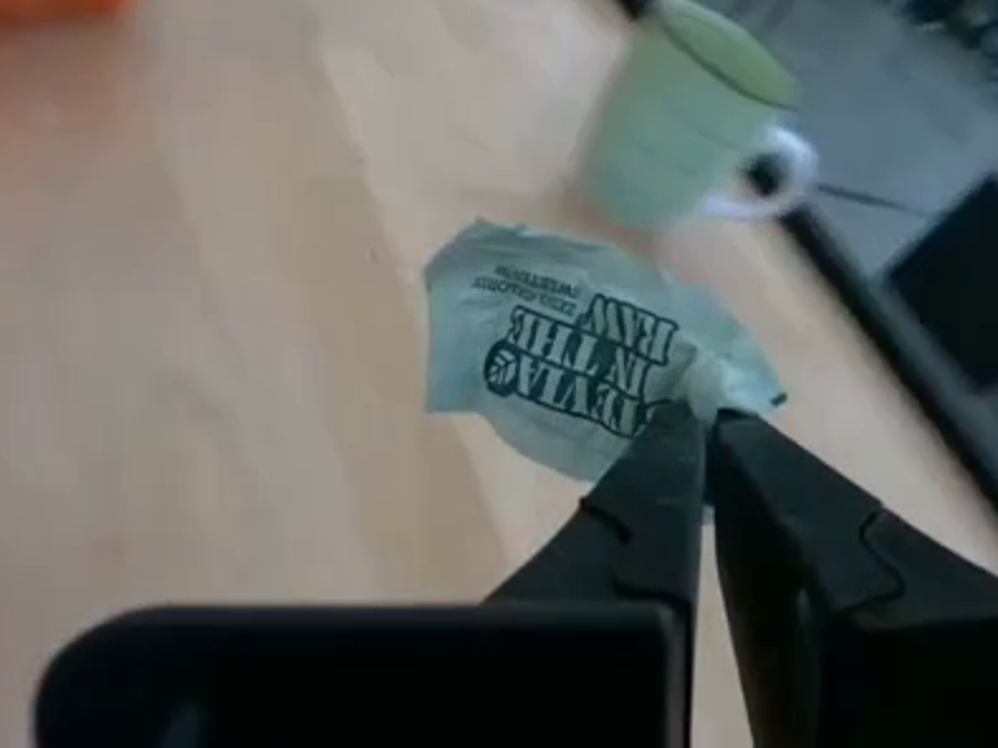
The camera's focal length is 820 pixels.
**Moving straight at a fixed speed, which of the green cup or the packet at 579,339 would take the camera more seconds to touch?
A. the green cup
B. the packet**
A

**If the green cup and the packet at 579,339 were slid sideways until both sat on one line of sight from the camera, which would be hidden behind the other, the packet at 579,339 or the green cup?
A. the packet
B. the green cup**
B

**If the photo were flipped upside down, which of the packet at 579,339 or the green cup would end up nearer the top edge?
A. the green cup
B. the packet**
B

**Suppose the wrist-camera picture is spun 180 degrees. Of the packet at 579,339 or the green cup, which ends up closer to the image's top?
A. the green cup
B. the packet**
B

